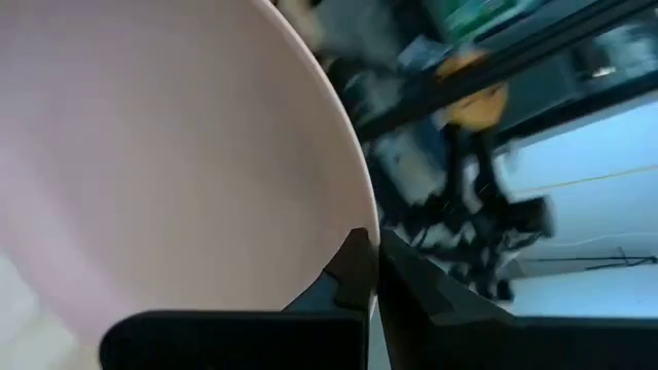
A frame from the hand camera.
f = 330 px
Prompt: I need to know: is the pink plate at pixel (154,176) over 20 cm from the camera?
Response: no

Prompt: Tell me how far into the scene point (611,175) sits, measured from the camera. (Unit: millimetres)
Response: Somewhere near 2293 mm.

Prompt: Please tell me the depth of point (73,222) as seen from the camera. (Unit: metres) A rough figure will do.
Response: Point (73,222) sits about 0.16 m away.

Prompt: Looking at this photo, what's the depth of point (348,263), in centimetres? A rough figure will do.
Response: Maybe 8 cm.

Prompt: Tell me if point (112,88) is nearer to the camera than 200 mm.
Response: yes

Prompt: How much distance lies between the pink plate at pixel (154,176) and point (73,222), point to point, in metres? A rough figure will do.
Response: roughly 0.05 m

